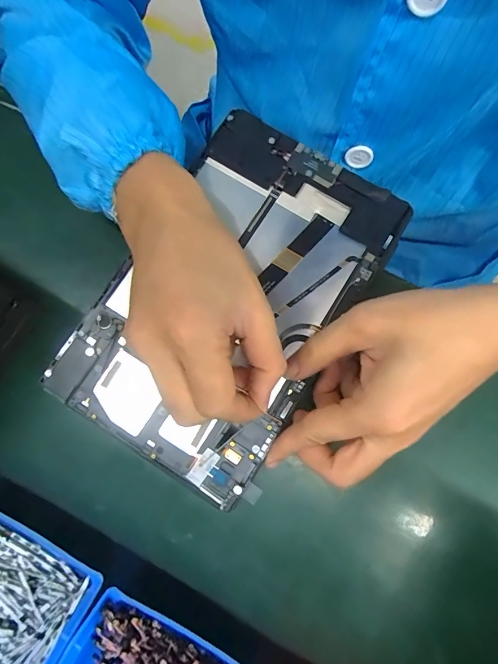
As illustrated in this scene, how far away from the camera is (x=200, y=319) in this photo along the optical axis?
0.172 m

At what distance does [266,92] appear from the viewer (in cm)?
30.0

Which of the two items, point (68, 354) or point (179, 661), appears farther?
point (68, 354)

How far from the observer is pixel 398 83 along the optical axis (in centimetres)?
22.4

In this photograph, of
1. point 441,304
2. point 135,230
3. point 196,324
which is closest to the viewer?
point 196,324

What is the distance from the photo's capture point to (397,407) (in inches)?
7.41

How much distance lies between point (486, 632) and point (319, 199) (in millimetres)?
317

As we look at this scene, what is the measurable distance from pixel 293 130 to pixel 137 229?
159mm

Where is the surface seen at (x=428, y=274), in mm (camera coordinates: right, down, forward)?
(188, -60, 397)

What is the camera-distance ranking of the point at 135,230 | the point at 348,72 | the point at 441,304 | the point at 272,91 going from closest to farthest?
the point at 441,304 → the point at 135,230 → the point at 348,72 → the point at 272,91

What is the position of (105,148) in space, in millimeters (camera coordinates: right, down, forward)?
(-82, -105, 218)

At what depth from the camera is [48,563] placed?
23.4 centimetres

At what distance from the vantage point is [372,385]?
0.197 metres

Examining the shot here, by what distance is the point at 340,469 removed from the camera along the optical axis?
0.222 m

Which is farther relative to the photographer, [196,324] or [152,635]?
[152,635]

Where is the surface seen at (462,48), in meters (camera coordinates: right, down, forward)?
(0.109, -0.145, 0.195)

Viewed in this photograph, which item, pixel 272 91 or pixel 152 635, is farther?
pixel 272 91

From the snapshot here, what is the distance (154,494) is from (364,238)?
231 mm

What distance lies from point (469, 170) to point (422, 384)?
18.0 centimetres

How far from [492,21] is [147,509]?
339 millimetres

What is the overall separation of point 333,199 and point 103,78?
0.162m

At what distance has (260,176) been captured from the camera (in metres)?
0.272

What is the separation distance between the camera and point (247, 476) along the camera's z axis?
24.0cm
